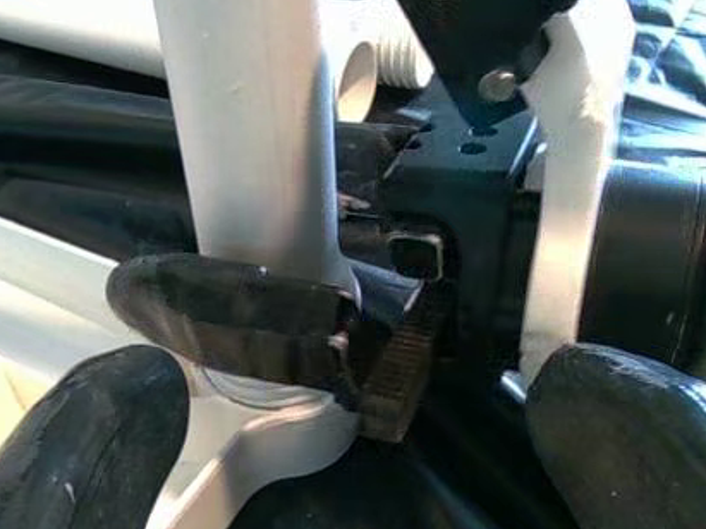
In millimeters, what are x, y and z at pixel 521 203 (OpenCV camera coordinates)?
(31, -11, 132)

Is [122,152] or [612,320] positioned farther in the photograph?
[122,152]

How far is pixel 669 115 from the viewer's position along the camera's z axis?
0.390m

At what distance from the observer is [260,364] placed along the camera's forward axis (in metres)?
0.145

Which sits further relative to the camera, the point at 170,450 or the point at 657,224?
the point at 657,224

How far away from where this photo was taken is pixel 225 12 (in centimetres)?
12.7

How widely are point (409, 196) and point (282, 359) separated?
42 millimetres

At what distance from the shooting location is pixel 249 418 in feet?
0.578

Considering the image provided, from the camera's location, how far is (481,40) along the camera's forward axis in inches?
4.54

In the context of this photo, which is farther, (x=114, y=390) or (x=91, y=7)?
(x=91, y=7)

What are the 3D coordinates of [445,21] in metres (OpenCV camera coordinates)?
(0.015, -0.039, 0.115)

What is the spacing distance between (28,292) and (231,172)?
0.121m

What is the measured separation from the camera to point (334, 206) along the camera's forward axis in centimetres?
16.1

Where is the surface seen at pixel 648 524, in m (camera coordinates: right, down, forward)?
(0.031, 0.027, 0.072)

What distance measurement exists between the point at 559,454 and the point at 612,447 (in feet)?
0.047

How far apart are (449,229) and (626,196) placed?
0.032 metres

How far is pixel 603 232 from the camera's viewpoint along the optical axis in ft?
0.426

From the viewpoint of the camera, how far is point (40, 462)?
0.062 meters

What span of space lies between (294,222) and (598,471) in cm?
8.7

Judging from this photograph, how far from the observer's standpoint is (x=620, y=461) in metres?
0.079

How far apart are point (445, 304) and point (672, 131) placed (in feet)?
0.917

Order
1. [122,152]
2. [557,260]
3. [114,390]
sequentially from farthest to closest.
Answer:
[122,152] → [557,260] → [114,390]

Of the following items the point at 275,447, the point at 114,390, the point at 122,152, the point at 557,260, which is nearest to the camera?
the point at 114,390
